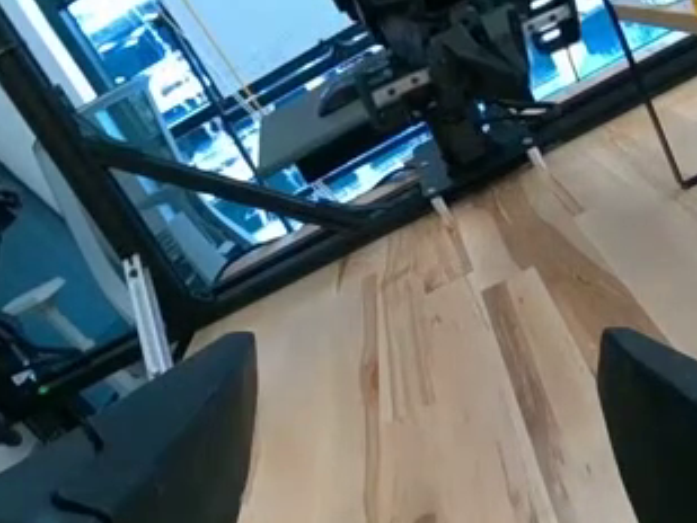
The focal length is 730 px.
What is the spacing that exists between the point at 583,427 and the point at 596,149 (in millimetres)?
381

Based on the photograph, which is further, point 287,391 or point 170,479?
point 287,391

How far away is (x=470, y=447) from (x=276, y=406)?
0.20 meters

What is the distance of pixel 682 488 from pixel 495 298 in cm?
45.8

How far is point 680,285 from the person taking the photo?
1.409 feet

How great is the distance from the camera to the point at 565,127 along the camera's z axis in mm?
739

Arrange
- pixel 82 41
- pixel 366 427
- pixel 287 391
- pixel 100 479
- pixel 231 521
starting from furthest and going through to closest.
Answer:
pixel 82 41
pixel 287 391
pixel 366 427
pixel 231 521
pixel 100 479

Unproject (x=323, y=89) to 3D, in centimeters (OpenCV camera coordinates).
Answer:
(-4.8, -34.4, 145.1)

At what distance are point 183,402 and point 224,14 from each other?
354.5 cm

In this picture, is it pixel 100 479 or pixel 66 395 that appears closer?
pixel 100 479

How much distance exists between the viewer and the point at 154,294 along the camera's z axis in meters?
0.78

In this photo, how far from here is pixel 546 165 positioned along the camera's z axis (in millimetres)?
713

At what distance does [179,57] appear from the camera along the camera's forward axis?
3.48 meters

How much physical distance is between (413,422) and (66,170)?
0.49 meters

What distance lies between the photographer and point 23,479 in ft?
0.21

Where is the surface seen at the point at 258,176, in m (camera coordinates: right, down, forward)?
(-0.143, -0.136, 1.174)

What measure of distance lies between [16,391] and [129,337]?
0.16m

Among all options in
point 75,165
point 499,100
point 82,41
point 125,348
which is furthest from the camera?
point 82,41

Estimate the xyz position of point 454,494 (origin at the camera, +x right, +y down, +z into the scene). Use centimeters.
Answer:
(5.5, 11.9, 37.8)

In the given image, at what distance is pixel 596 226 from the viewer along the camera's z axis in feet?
1.79

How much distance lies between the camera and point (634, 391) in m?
0.09

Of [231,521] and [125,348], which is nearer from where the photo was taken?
[231,521]

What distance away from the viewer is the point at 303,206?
776mm
